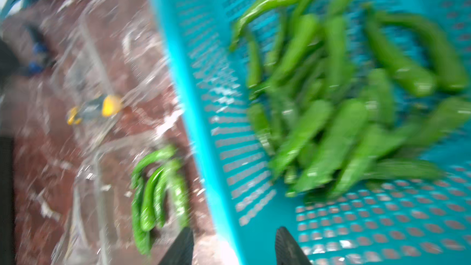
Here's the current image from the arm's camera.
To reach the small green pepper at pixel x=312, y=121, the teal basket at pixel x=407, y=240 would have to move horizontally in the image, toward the left.
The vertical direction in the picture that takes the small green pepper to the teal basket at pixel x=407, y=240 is down.
